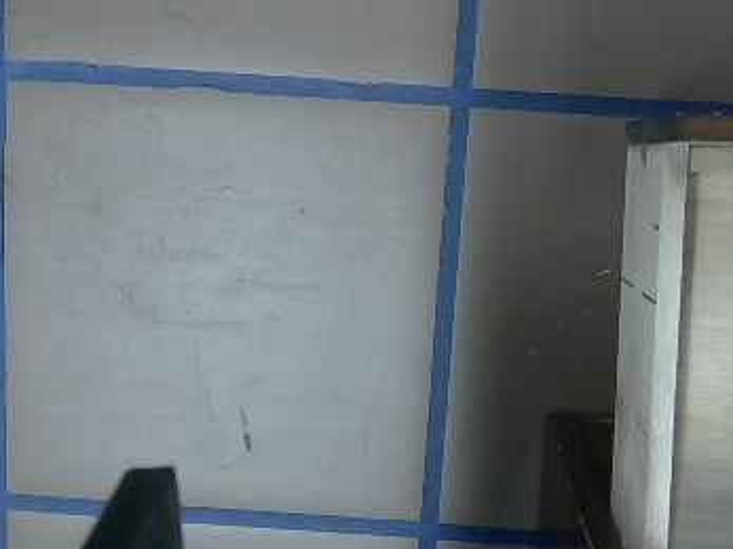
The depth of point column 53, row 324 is 54 cm.
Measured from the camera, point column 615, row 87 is 49 cm away.
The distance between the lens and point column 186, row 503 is 55 cm.
